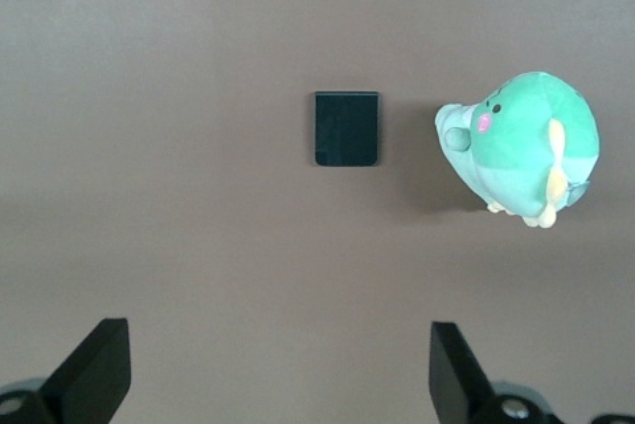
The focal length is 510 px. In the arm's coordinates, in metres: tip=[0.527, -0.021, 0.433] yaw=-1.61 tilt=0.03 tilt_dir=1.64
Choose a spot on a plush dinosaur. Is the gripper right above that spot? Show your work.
Plush dinosaur: at (521, 146)
Spot straight below the gripper: (317, 155)
Error right in the picture ≈ 0.171 m
Error up in the picture ≈ 0.029 m
Picture right, in the arm's axes = (cos(yaw), sin(yaw)) = (cos(-1.61), sin(-1.61)) = (-0.039, -0.999)
Picture up, in the arm's axes = (-sin(yaw), cos(yaw)) = (0.999, -0.039)
Move = error right · picture right + error up · picture up = 0.171 · (-0.039, -0.999) + 0.029 · (0.999, -0.039) = (0.022, -0.172) m
Goal = tip + move = (0.527, -0.021) + (0.022, -0.172) = (0.549, -0.193) m
Length of the move = √(0.022² + (-0.172)²) = 0.173 m
Lined up (within 0.02 m)? 0.173 ≥ 0.02, so no
